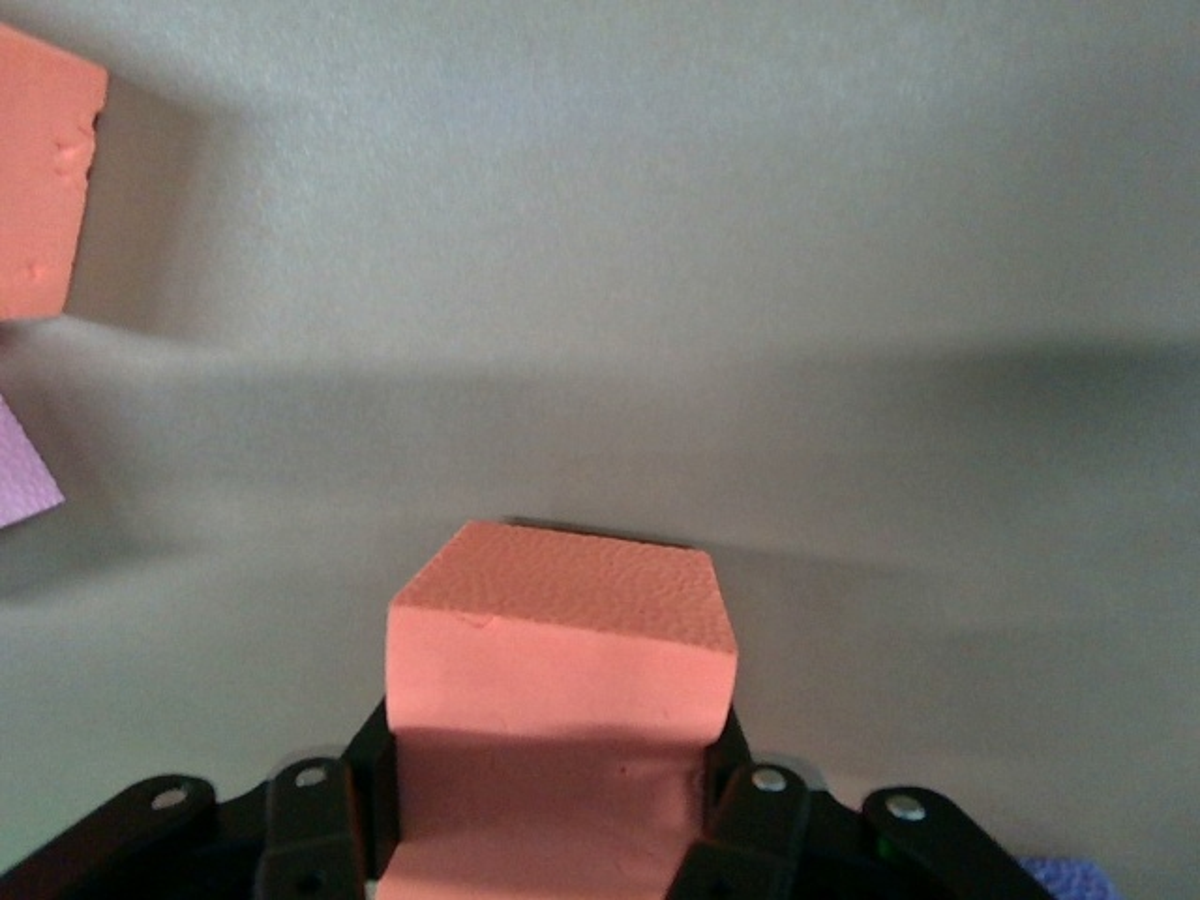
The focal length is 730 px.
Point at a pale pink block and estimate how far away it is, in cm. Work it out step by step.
Position in the image: (559, 664)
Opposite edges: (389, 709), (722, 720)
Apparent size = √((722 − 389)² + (720 − 709)²) = 333 px
Physical size ≈ 5.7 cm
Depth = focal length × physical size ÷ apparent size = 730 × 5.7 ÷ 333 = 12.5 cm
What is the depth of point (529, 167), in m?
0.17
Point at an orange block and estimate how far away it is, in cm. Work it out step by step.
Position in the image: (51, 92)
Opposite edges: (53, 47), (53, 314)
Apparent size = 314 − 47 = 267 px
Physical size ≈ 6.2 cm
Depth = focal length × physical size ÷ apparent size = 730 × 6.2 ÷ 267 = 17.0 cm
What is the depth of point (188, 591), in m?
0.20
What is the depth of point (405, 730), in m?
0.13
